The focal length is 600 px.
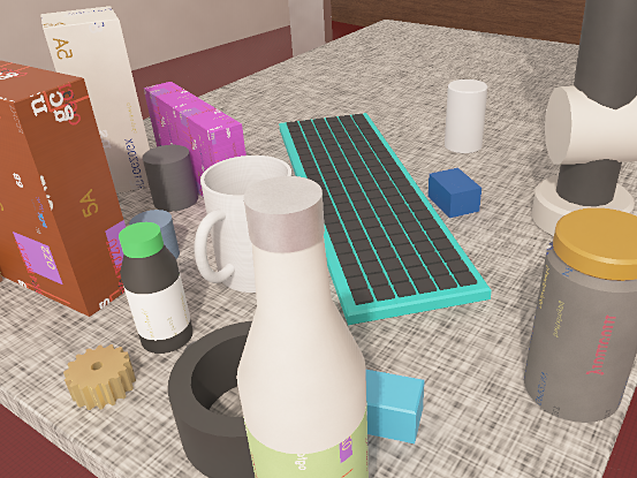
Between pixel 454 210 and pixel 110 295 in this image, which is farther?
pixel 454 210

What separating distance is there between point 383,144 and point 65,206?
413 mm

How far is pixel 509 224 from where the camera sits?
62.9 centimetres

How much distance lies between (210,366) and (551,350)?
236mm

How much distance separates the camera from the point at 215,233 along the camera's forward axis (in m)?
0.538

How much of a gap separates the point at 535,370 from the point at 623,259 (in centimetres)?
11.4

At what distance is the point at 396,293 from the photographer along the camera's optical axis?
0.519 m

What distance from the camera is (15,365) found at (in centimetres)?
49.8

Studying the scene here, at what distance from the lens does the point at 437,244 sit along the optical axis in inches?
22.62

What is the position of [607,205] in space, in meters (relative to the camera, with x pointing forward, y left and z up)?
(0.582, -0.288, 0.033)

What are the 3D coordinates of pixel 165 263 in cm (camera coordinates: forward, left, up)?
(46.5, 11.6, -1.8)

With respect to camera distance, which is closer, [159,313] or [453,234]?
[159,313]

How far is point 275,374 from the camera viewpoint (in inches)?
9.99

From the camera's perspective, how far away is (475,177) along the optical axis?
28.34 inches

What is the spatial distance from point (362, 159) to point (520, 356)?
356mm

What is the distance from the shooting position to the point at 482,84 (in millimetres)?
751
